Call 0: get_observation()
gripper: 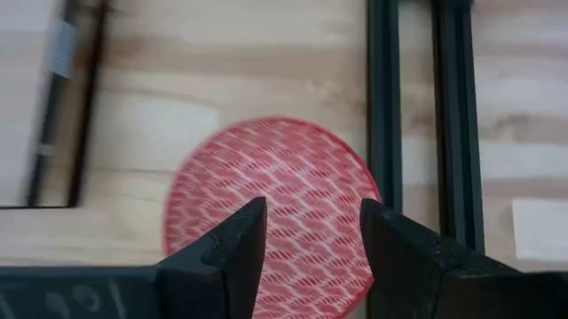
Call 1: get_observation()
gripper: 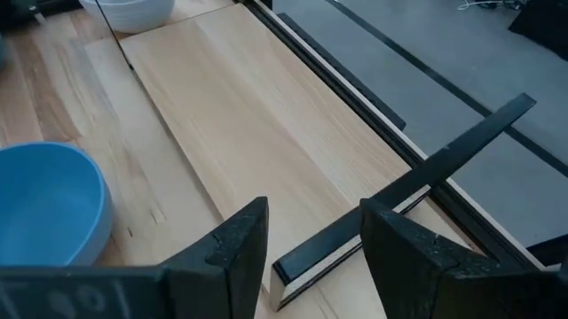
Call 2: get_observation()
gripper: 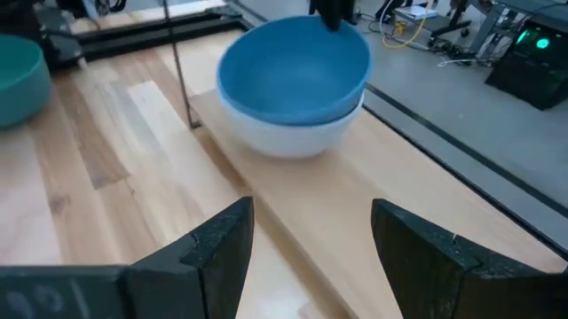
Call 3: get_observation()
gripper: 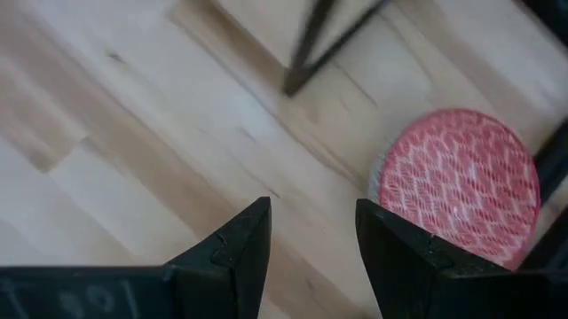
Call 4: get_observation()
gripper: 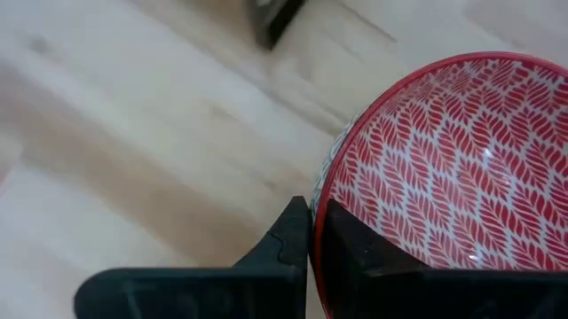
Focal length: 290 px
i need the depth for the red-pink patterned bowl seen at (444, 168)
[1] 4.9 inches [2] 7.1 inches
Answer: 1
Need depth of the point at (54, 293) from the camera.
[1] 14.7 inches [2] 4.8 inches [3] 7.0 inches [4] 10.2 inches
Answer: 3
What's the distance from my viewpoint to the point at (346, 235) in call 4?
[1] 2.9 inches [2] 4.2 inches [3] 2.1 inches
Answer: 1
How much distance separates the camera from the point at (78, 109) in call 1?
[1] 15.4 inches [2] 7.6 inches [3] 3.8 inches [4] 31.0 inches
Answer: 1
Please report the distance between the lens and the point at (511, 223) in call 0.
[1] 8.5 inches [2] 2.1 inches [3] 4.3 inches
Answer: 1
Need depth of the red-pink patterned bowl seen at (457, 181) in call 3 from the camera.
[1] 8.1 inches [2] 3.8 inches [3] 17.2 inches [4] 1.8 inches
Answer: 1
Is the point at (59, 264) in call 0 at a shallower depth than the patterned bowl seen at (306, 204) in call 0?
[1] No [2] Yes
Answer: 1
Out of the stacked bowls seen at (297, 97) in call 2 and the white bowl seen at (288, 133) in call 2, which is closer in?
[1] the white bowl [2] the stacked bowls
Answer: 1
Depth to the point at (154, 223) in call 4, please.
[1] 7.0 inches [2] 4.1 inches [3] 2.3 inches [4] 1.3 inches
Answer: 1
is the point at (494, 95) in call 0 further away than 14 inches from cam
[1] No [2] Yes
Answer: 1
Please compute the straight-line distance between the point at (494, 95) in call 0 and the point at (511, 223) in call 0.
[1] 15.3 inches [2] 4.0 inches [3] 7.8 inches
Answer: 2
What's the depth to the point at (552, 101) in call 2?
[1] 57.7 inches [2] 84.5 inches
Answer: 2
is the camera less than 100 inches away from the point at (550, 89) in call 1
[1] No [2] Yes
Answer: 2
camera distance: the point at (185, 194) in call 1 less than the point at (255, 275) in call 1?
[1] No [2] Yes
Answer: 1
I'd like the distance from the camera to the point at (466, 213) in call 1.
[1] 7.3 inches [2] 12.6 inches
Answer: 2
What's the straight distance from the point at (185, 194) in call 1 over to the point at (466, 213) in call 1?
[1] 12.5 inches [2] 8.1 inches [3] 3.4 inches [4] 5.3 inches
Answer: 1
